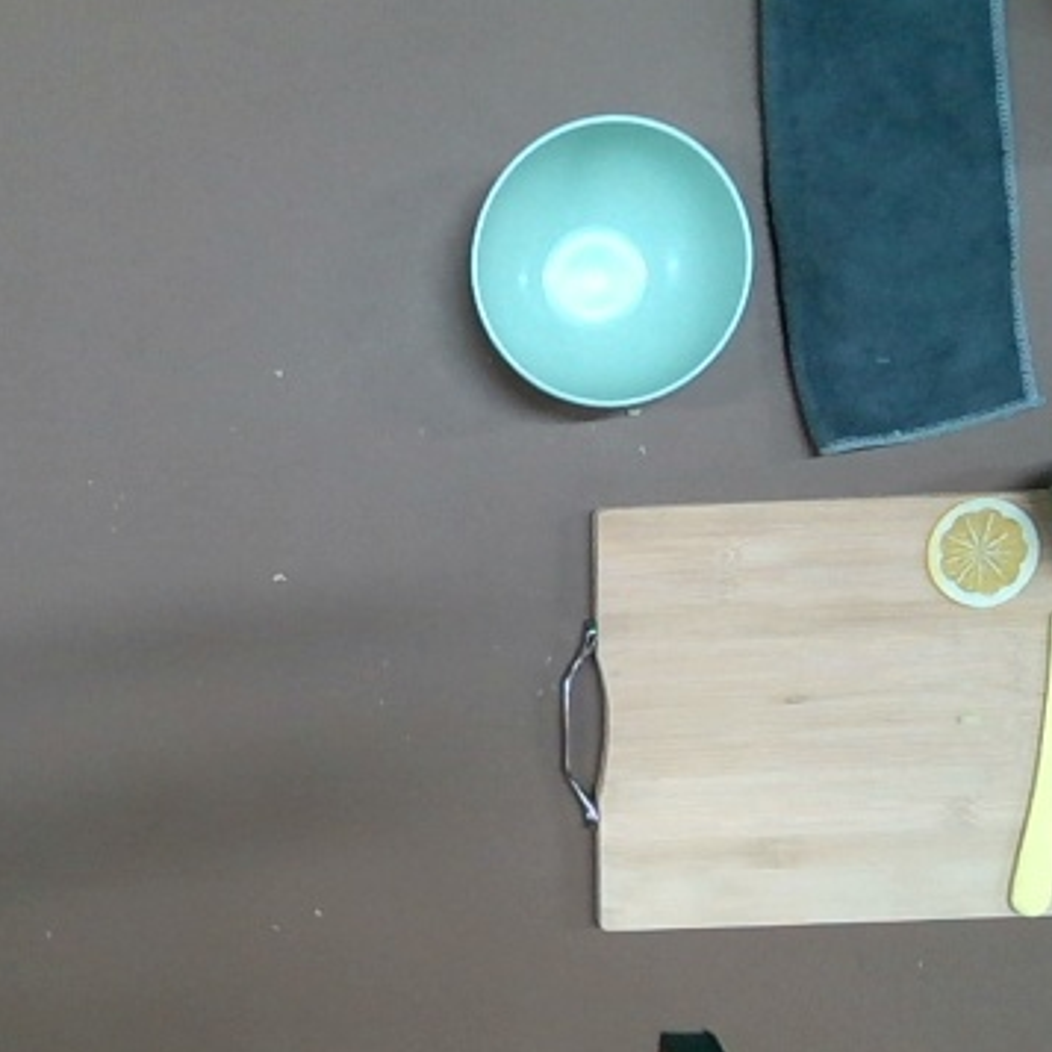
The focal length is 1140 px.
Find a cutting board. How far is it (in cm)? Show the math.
Pixel: (823, 723)
Endpoints: (894, 500), (908, 918)
Apparent size = √((908 − 894)² + (918 − 500)²) = 418 px
Real size ≈ 23.5 cm
Depth = focal length × real size ÷ apparent size = 1140 × 23.5 ÷ 418 = 64.1 cm
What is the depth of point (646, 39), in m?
0.567
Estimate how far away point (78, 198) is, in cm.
58.2
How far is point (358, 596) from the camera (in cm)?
61.8
